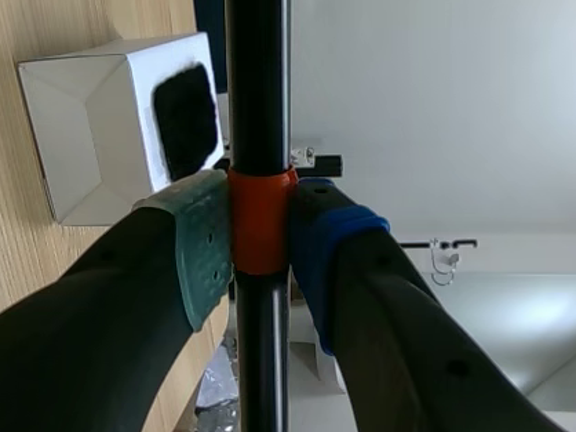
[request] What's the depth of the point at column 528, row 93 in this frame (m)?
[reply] 1.877 metres
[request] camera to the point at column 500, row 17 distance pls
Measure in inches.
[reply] 64.7 inches
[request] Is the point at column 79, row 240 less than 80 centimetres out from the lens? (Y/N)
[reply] Y
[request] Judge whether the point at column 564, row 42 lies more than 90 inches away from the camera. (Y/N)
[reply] N
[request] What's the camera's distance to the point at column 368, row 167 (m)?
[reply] 2.327 metres
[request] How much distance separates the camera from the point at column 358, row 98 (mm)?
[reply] 2000 millimetres
